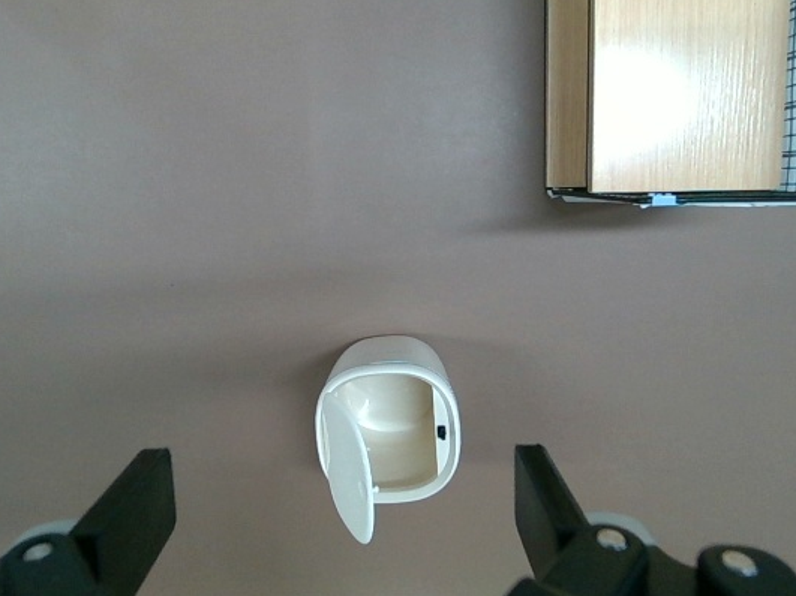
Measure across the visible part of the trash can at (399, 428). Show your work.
Real size ≈ 13.9 cm
Endpoints: (320, 457), (458, 408)
Size in the image = √((458 − 320)² + (457 − 408)²) = 146 px
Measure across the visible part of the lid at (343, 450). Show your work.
Real size ≈ 12.5 cm
Endpoints: (333, 396), (362, 543)
Size in the image = √((362 − 333)² + (543 − 396)²) = 150 px
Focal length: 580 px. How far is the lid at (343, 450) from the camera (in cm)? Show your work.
Distance = focal length × real size ÷ size in the image = 580 × 12.5 ÷ 150 = 48.3 cm
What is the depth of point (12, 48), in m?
0.64
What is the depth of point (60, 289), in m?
0.66
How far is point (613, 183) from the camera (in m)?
0.48
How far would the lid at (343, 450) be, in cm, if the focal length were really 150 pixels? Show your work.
Distance = focal length × real size ÷ size in the image = 150 × 12.5 ÷ 150 = 12.5 cm
